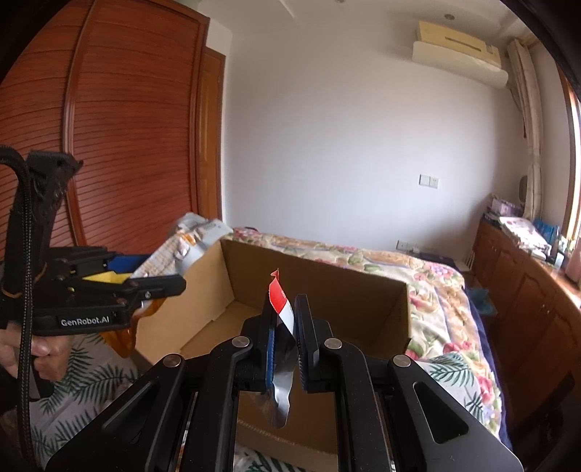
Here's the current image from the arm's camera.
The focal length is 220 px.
Q1. Along the viewing direction, how far away is pixel column 371, row 162, in cm? Round it. Answer in JSON.
A1. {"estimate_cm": 165}

Q2. depth from camera for pixel column 109, row 288
Measure in cm. Round it. Answer in JSON.
A2. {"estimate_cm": 12}

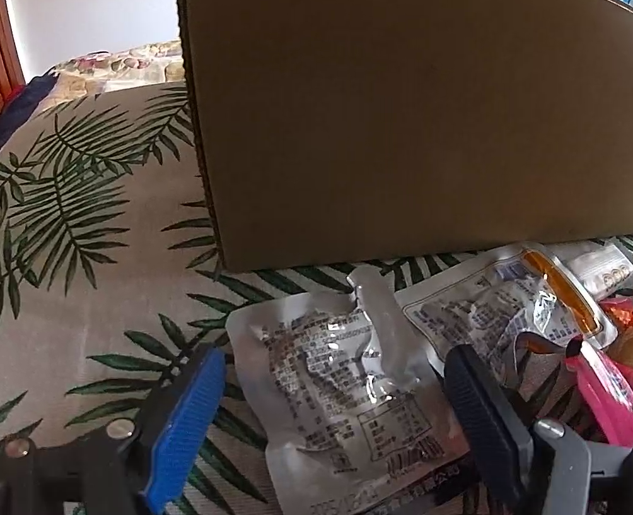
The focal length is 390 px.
Q3. Along the viewing direction, how far away is pixel column 499, row 62, in cm? Round it. Answer in JSON.
A3. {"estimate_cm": 9}

Q4. depth from camera for pixel column 248, row 50
Measure in cm. Round it. Answer in JSON.
A4. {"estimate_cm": 8}

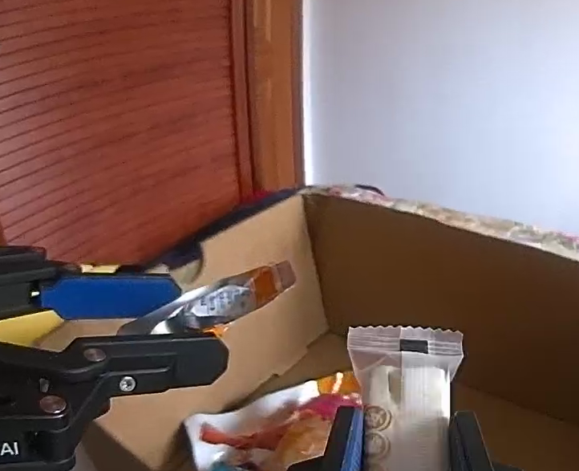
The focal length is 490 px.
Q5. Along the viewing direction, how far away is pixel column 220, row 236, in cm? Round it. Answer in JSON.
A5. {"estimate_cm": 33}

Q6. depth from camera for pixel column 297, row 107
Measure in cm. Round it. Answer in JSON.
A6. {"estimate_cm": 224}

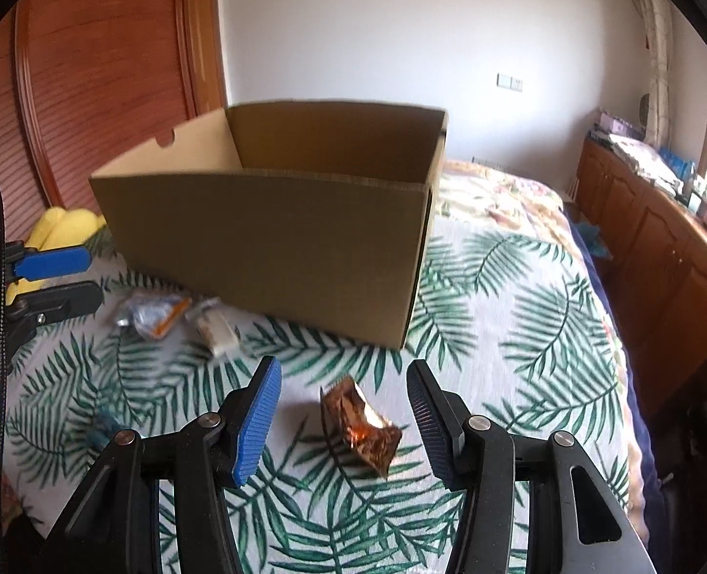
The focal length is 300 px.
Q7. Along the viewing direction, how far away is pixel column 524, row 253, in cm? Round it. Answer in JSON.
A7. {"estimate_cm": 29}

Q8. depth from camera for pixel column 285, row 429
Measure in cm. Round it. Answer in JSON.
A8. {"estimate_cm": 16}

